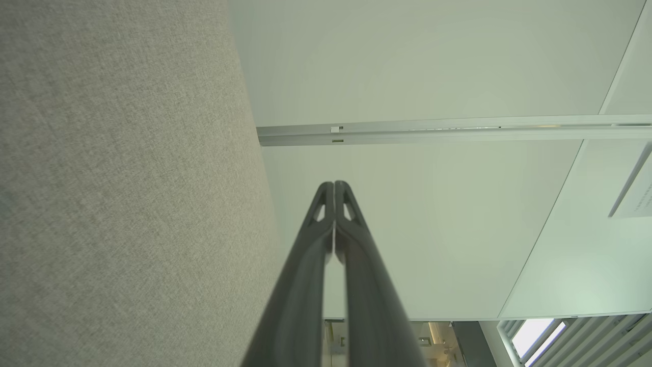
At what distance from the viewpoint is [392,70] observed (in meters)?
0.636

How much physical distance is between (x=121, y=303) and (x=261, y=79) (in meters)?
0.622

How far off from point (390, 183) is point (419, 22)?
448 millimetres

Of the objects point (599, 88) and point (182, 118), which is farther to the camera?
point (599, 88)

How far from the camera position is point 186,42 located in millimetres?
222

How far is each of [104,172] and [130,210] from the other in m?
0.031

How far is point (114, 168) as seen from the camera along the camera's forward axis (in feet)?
0.492

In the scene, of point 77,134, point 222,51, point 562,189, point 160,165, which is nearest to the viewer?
point 77,134

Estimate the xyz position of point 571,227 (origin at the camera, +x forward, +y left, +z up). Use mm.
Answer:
(837, -854, -186)

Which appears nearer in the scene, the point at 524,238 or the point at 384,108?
the point at 384,108

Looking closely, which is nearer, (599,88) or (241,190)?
(241,190)

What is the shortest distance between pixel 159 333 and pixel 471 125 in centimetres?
76.9

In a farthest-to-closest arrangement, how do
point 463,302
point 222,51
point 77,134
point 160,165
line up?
point 463,302 → point 222,51 → point 160,165 → point 77,134

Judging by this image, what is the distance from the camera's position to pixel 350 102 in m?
0.690

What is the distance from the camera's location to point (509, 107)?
0.649 meters

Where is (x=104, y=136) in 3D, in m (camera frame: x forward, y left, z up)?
(0.144, 0.134, 0.023)

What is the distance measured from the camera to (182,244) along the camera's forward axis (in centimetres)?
21.0

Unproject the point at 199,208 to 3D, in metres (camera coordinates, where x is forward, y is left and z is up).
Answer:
(0.235, 0.122, -0.032)

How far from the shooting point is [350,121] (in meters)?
0.719

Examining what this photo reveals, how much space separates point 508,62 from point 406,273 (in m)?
0.790

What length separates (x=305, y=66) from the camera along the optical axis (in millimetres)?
647

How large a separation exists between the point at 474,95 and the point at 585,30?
0.915 feet

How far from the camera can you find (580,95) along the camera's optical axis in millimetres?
622
